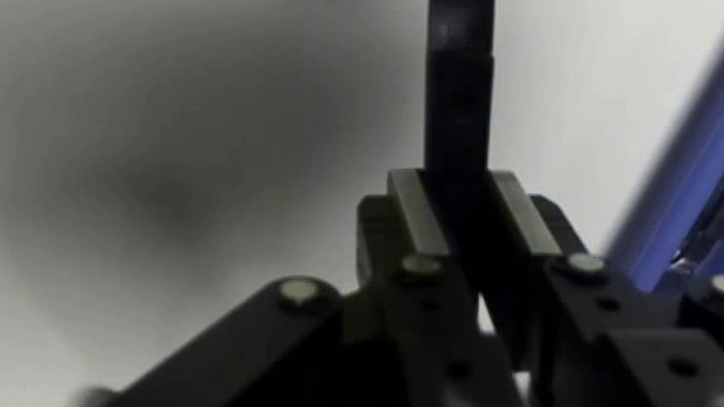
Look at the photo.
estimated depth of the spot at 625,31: 399 millimeters
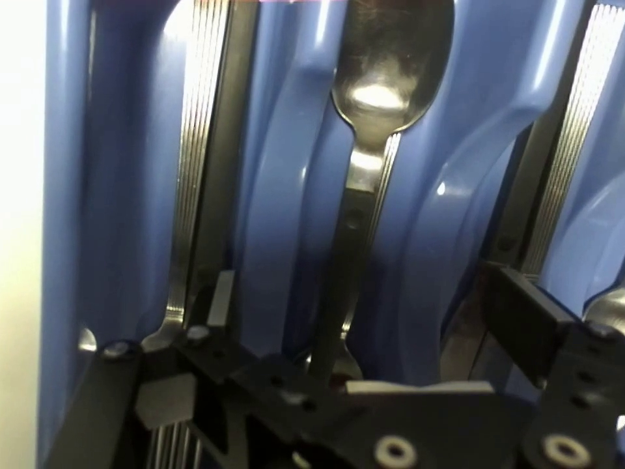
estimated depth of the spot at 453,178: 176 millimeters
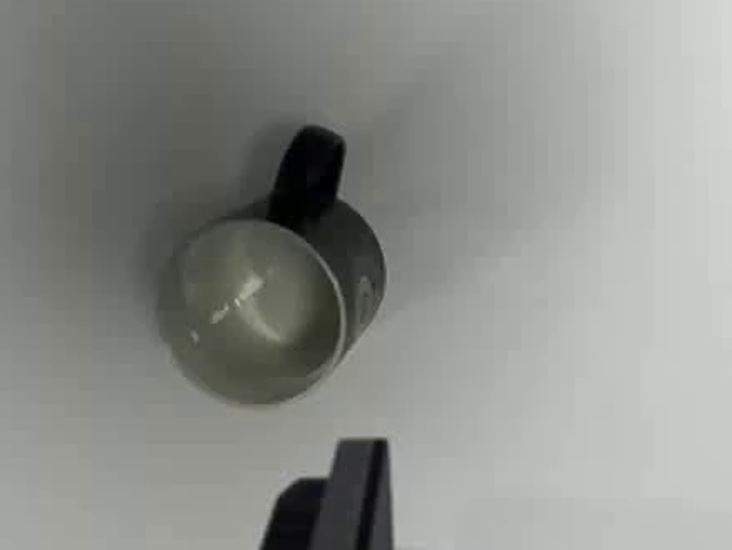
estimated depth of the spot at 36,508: 686 millimeters
